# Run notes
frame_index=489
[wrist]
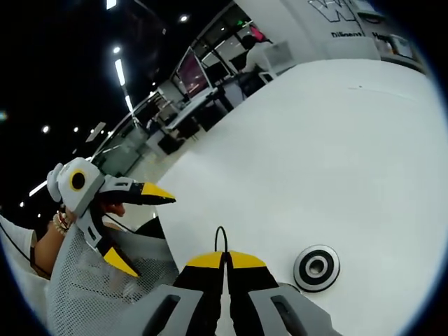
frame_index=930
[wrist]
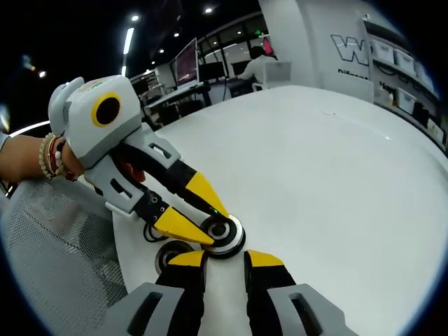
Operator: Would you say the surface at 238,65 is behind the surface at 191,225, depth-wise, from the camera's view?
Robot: yes
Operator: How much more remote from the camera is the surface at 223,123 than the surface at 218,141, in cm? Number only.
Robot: 8.5
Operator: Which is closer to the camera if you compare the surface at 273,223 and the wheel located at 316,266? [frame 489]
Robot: wheel located at 316,266
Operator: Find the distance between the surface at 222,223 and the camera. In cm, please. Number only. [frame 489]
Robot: 21.0
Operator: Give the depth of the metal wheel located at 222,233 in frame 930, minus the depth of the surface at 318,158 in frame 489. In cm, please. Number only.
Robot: -6.5
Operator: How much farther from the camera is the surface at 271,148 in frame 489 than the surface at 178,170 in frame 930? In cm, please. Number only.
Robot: 13.7
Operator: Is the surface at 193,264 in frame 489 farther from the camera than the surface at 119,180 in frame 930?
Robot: no
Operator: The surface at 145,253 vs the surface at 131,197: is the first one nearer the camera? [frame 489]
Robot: no
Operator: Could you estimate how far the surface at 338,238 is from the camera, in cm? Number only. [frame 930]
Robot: 10.6
